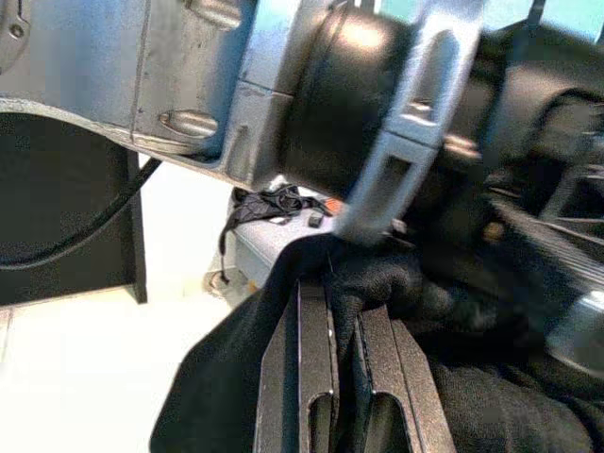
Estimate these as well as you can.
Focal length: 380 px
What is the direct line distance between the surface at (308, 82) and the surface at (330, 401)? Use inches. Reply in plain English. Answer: The vector from the surface at (308, 82) to the surface at (330, 401) has a length of 2.7in.
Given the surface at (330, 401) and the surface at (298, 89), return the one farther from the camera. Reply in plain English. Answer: Given the surface at (330, 401) and the surface at (298, 89), the farther one from the lens is the surface at (298, 89).
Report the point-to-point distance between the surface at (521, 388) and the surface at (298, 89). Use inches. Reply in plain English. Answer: As the crow flies, the surface at (521, 388) to the surface at (298, 89) is 3.5in.
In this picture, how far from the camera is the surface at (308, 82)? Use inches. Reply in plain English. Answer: The surface at (308, 82) is at a depth of 3.5in.
